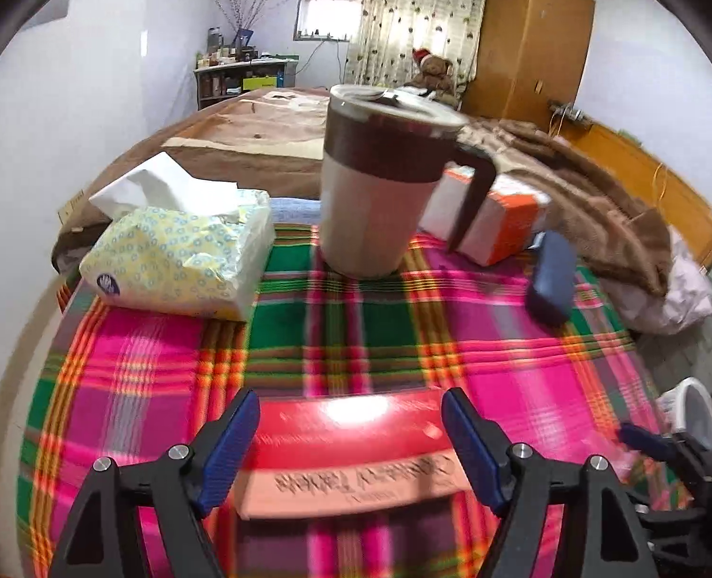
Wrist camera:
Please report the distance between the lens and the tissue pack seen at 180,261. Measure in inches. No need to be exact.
About 6in
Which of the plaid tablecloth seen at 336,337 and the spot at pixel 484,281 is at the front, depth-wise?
The plaid tablecloth seen at 336,337
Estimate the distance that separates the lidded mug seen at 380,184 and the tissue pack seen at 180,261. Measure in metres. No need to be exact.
About 0.12m
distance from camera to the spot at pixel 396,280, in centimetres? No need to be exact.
About 23cm
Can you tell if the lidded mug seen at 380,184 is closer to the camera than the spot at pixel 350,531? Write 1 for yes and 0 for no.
0
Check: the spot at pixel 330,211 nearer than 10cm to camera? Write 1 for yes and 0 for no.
0
